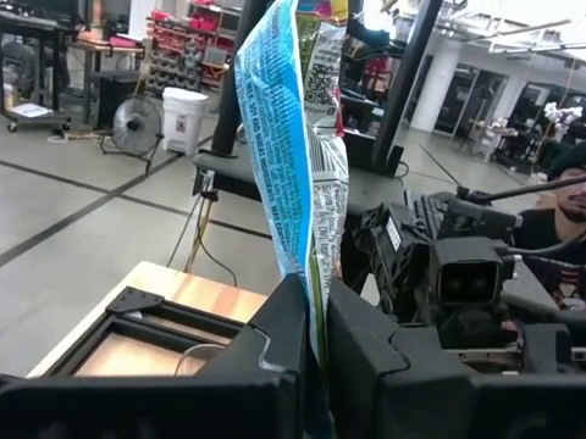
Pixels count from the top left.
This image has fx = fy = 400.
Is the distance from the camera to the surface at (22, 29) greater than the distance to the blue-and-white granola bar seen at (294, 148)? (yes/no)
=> yes
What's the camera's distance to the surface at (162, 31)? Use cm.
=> approx. 446.3 cm
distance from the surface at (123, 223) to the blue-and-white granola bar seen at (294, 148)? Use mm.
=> approx. 2621 mm
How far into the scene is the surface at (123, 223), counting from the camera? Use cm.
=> approx. 248.0 cm
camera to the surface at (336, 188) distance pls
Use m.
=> approx. 0.102 m
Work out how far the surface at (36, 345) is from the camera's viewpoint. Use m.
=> approx. 1.482 m
